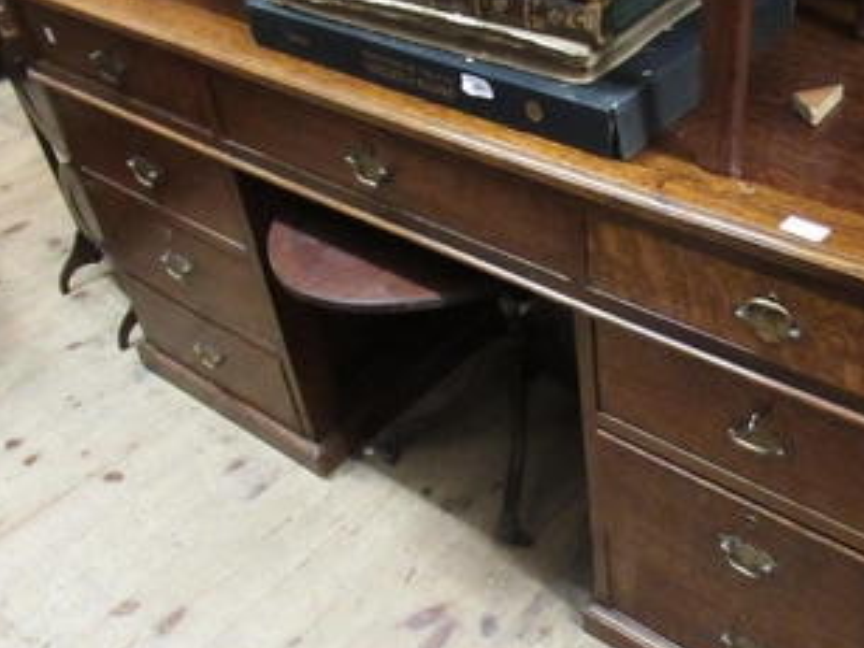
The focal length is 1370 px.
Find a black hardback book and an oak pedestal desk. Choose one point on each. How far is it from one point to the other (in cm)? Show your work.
Black hardback book: pixel (528, 93), depth ≈ 135.6 cm
Oak pedestal desk: pixel (688, 301), depth ≈ 136.1 cm
Offset across the image ≈ 26.0 cm
Depth offset = 136.1 - 135.6 = 0.5 cm
Straight-line distance = √(offset across the image² + depth offset²) = √(26.0² + 0.5²) = 26.0 cm
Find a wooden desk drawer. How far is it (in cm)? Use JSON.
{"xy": [812, 332], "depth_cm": 128.6}
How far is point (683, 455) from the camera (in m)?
1.555
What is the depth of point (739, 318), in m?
1.330
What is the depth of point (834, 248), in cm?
121.8
